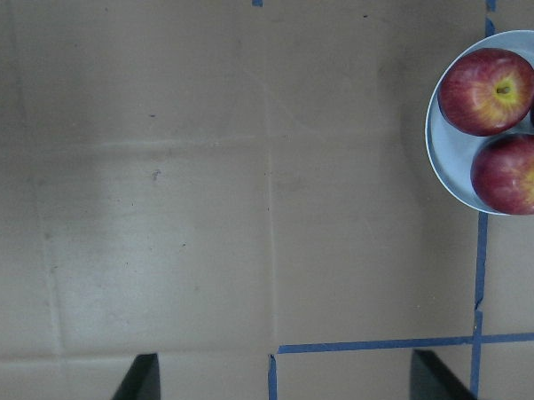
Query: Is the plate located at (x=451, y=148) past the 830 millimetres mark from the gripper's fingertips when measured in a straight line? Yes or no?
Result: no
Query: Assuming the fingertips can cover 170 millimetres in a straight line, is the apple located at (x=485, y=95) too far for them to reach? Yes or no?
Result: yes
